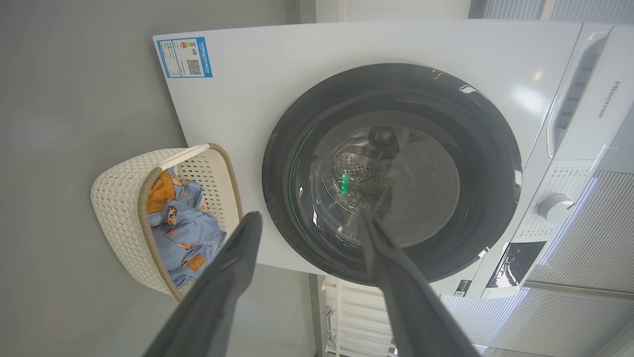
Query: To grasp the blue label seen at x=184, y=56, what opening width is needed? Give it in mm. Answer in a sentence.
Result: The physical width of the blue label seen at x=184, y=56 comes out to 67 millimetres.
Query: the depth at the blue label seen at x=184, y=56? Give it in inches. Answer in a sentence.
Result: The distance between the lens and the blue label seen at x=184, y=56 is 17.4 inches.
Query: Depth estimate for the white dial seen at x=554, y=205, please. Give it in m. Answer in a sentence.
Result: The white dial seen at x=554, y=205 sits 0.404 metres from the camera.
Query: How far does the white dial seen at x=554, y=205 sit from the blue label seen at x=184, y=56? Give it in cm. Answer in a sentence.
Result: A straight line from the blue label seen at x=184, y=56 to the white dial seen at x=554, y=205 would be 69.3 centimetres long.
